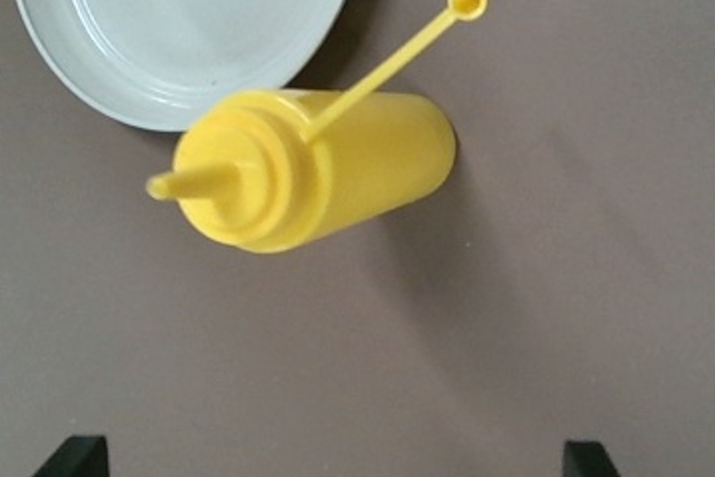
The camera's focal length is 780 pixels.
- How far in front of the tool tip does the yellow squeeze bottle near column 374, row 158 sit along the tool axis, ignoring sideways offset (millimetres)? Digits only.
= 97
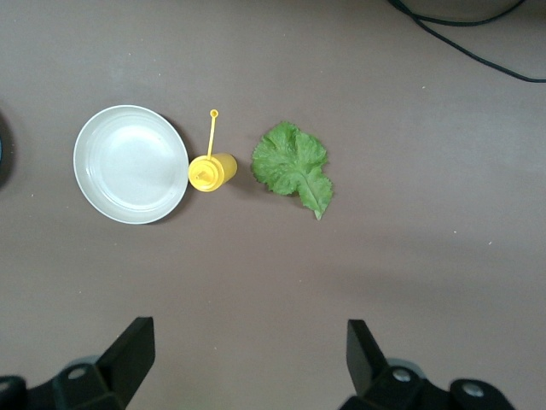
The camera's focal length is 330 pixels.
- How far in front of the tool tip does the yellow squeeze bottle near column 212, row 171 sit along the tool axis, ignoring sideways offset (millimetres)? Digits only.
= 264
